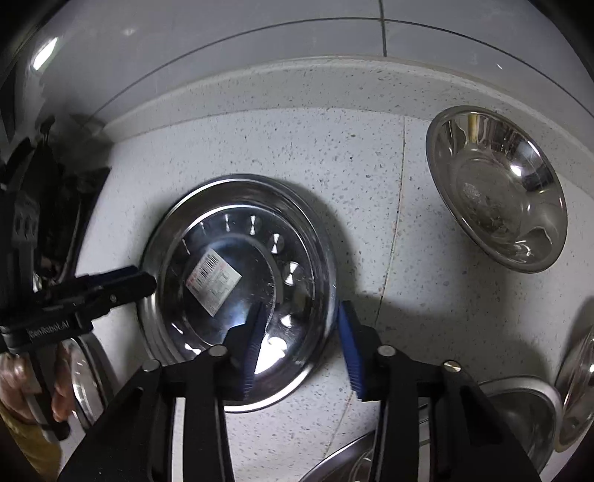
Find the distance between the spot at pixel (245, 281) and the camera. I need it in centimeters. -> about 15.9 centimeters
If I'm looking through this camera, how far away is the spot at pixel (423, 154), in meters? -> about 0.157 meters
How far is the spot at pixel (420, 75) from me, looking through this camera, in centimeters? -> about 13.2 centimeters
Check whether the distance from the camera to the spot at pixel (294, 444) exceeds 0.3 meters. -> no
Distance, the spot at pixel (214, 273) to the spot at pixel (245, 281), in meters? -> about 0.028 meters
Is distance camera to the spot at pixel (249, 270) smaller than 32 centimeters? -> yes
